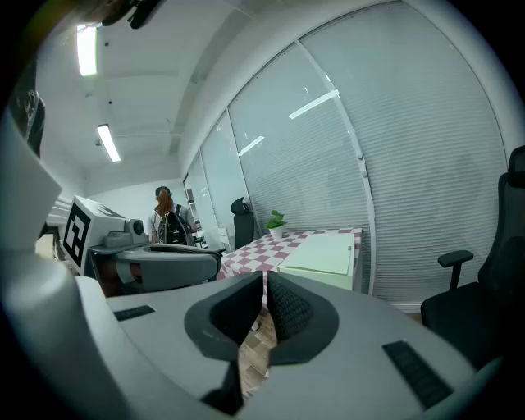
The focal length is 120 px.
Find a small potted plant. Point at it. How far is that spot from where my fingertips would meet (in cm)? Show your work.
Where the fingertips would meet: at (255, 267), depth ~ 10.7 cm
Small potted plant: at (276, 222), depth ~ 93.5 cm
Ahead = object depth - fingertip depth = 93.5 - 10.7 = 82.8 cm
Right of the fingertips ~ 10.1 cm
Down from the fingertips ~ 4.9 cm
Distance = sqrt(ahead**2 + right**2 + down**2) = sqrt(82.8**2 + 10.1**2 + 4.9**2) = 83.6 cm
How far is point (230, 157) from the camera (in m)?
1.465
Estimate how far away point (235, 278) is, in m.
0.097
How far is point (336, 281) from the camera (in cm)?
30.7
